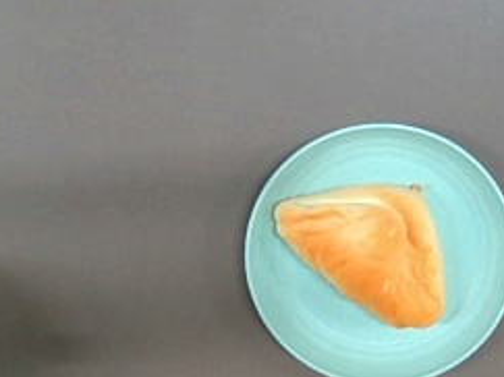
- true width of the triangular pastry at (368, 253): 10.2 centimetres
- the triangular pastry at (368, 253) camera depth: 56.3 centimetres
